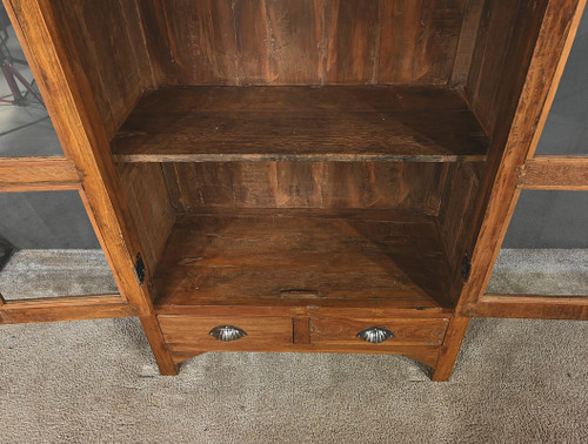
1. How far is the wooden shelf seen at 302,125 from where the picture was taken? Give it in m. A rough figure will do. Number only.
1.5
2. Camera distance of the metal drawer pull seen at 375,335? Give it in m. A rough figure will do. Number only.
1.6
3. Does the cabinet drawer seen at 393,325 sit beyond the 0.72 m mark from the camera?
yes
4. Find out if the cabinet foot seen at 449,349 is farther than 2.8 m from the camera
no
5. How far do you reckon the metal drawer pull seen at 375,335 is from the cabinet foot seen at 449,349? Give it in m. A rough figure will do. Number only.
0.2
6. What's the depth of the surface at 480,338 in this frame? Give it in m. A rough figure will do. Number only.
1.9
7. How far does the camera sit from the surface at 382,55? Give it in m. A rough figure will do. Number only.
1.5
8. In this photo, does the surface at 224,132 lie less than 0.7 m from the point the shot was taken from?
no
